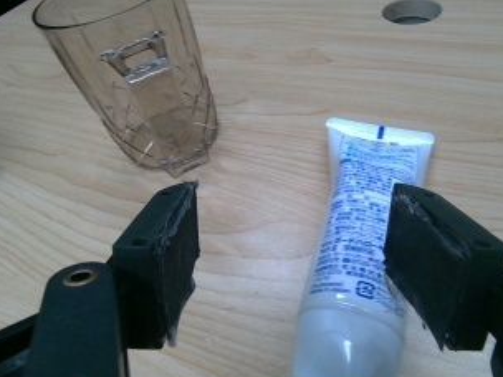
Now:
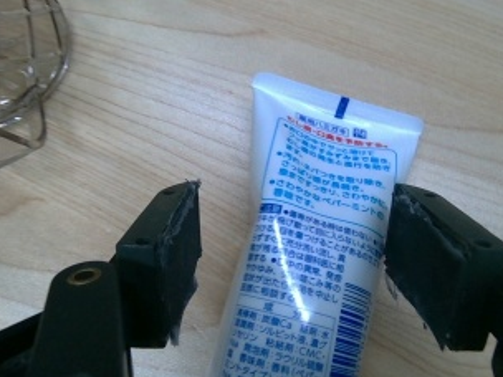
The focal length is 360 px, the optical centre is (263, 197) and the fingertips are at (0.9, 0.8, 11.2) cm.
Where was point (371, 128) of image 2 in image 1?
[400, 141]
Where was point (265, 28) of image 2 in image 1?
[329, 109]
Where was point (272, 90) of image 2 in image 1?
[338, 126]
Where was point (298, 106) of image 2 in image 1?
[354, 133]
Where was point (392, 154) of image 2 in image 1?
[416, 155]
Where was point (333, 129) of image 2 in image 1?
[376, 144]
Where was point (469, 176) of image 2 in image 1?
[471, 164]
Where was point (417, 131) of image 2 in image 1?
[431, 141]
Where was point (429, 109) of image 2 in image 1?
[438, 135]
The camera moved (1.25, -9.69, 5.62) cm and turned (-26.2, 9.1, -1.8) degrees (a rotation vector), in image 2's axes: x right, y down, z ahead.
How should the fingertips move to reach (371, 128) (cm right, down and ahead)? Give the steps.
In image 1: (400, 141)
Lens distortion: small
With the camera's turn undone = (400, 141) rotated by (26.2, -9.1, 1.8) degrees = (362, -42)
Shift in y = -42 − 128 = -170 px
Pixels from centre = -42 − 197 = -239 px
Depth = (focal length × move down − pixels from centre × move ahead) ÷ shift = (360 × (-9.69) − (-239) × 5.62) ÷ (-170) = (-3488.4 − (-1343.18)) ÷ (-170) = -2145.22 ÷ (-170) = 12.6 cm
Right of the camera = (x − centre x) × depth ÷ focal length = (371 − 263) × 12.6 ÷ 360 = 3.8 cm
Down from the camera = (y − centre y) × depth ÷ focal length = (128 − 197) × 12.6 ÷ 360 = -2.4 cm
From the fingertips = (right, down, depth) − fingertips = (3.8, -2.4, 12.6) − (0.9, 0.8, 11.2) = (2.9, -3.2, 1.4) cm
Between the fingers? no
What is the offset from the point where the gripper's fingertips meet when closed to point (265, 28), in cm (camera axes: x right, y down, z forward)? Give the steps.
In image 1: (329, 109)
Lens distortion: small
With the camera's turn undone = (329, 109) rotated by (26.2, -9.1, 1.8) degrees = (286, -98)
Shift in y = -98 − 28 = -126 px
Pixels from centre = -98 − 197 = -295 px
Depth = (focal length × move down − pixels from centre × move ahead) ÷ shift = (360 × (-9.69) − (-295) × 5.62) ÷ (-126) = (-3488.4 − (-1657.9)) ÷ (-126) = -1830.5 ÷ (-126) = 14.5 cm
Right of the camera = (x − centre x) × depth ÷ focal length = (265 − 263) × 14.5 ÷ 360 = 0.1 cm
Down from the camera = (y − centre y) × depth ÷ focal length = (28 − 197) × 14.5 ÷ 360 = -6.8 cm
From the fingertips = (right, down, depth) − fingertips = (0.1, -6.8, 14.5) − (0.9, 0.8, 11.2) = (-0.8, -7.6, 3.3) cm
Between the fingers? no
